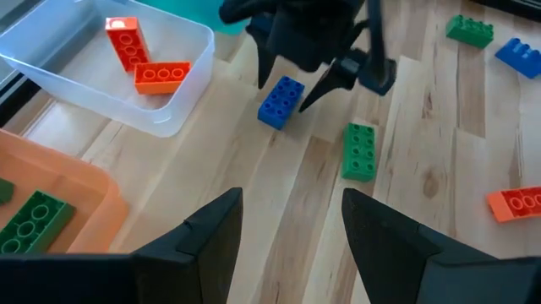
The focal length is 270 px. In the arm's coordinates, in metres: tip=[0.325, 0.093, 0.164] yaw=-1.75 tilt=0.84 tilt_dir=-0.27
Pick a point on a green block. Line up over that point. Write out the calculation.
Green block: at (32, 229)
Where the gripper would land: (266, 259)
Gap right in the image ≈ -0.209 m
Gap up in the image ≈ 0.020 m
Image right, in the arm's axes = (cos(yaw), sin(yaw)) = (cos(-1.75), sin(-1.75)) = (-0.178, -0.984)
Image up, in the arm's axes = (-sin(yaw), cos(yaw)) = (0.984, -0.178)
Move = gap right × image right + gap up × image up = -0.209 × (-0.178, -0.984) + 0.020 × (0.984, -0.178) = (0.057, 0.202) m
Goal = tip + move = (0.325, 0.093) + (0.057, 0.202) = (0.382, 0.295) m
Distance to move = √(0.057² + 0.202²) = 0.210 m
Lined up before the move (within 0.02 m)? 0.210 ≥ 0.02, so no
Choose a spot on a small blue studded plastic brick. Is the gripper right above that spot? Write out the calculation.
Small blue studded plastic brick: at (282, 100)
Where the gripper would land: (266, 259)
Gap right in the image ≈ 0.017 m
Gap up in the image ≈ 0.175 m
Image right, in the arm's axes = (cos(yaw), sin(yaw)) = (cos(-1.75), sin(-1.75)) = (-0.178, -0.984)
Image up, in the arm's axes = (-sin(yaw), cos(yaw)) = (0.984, -0.178)
Move = gap right × image right + gap up × image up = 0.017 × (-0.178, -0.984) + 0.175 × (0.984, -0.178) = (0.169, -0.048) m
Goal = tip + move = (0.325, 0.093) + (0.169, -0.048) = (0.494, 0.045) m
Distance to move = √(0.169² + (-0.048)²) = 0.176 m
Lined up (within 0.02 m)? 0.176 ≥ 0.02, so no
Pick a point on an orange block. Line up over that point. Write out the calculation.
Orange block: at (122, 29)
Where the gripper would land: (266, 259)
Gap right in the image ≈ -0.160 m
Gap up in the image ≈ 0.219 m
Image right, in the arm's axes = (cos(yaw), sin(yaw)) = (cos(-1.75), sin(-1.75)) = (-0.178, -0.984)
Image up, in the arm's axes = (-sin(yaw), cos(yaw)) = (0.984, -0.178)
Move = gap right × image right + gap up × image up = -0.160 × (-0.178, -0.984) + 0.219 × (0.984, -0.178) = (0.244, 0.118) m
Goal = tip + move = (0.325, 0.093) + (0.244, 0.118) = (0.569, 0.211) m
Distance to move = √(0.244² + 0.118²) = 0.271 m
Lined up before the move (within 0.02 m)? 0.271 ≥ 0.02, so no
